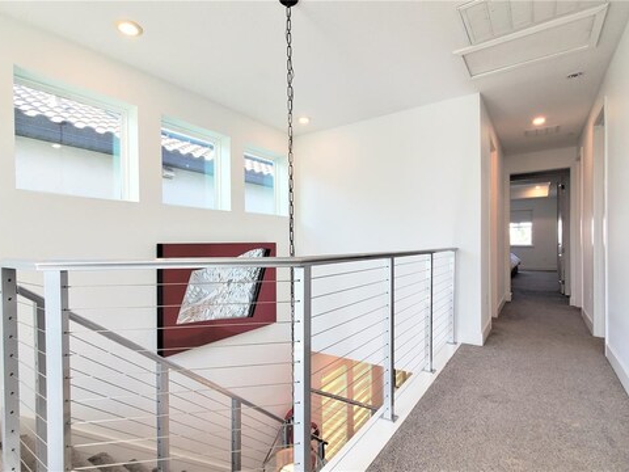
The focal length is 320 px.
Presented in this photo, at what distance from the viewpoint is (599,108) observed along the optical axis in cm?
310

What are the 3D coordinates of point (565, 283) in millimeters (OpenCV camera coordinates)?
(4256, 813, 5813)

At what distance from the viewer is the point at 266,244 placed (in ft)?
12.9

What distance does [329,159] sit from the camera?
4.21 meters

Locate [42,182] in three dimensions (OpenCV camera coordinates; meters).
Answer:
(-1.94, -0.38, 2.18)

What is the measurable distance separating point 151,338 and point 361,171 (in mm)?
2884

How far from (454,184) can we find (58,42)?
353cm

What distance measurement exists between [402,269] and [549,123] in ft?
8.37

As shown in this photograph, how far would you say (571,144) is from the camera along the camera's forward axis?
5.02 m

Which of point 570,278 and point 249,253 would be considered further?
point 570,278

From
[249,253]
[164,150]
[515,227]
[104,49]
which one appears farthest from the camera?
[515,227]

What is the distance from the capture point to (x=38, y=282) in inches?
79.2

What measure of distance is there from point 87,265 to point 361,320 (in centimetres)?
342

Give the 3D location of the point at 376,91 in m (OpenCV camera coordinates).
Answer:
(0.58, -1.39, 3.14)

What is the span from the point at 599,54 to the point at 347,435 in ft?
15.3

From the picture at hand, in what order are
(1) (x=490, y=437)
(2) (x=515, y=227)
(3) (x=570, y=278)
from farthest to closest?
1. (2) (x=515, y=227)
2. (3) (x=570, y=278)
3. (1) (x=490, y=437)

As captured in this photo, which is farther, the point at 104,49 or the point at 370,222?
the point at 370,222

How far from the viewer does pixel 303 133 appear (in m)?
4.34

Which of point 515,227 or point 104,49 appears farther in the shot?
point 515,227

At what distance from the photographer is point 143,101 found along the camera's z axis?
2.69m

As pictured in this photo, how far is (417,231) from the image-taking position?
359cm

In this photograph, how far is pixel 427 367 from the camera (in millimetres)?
2492

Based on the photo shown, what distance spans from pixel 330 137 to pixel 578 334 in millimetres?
3455
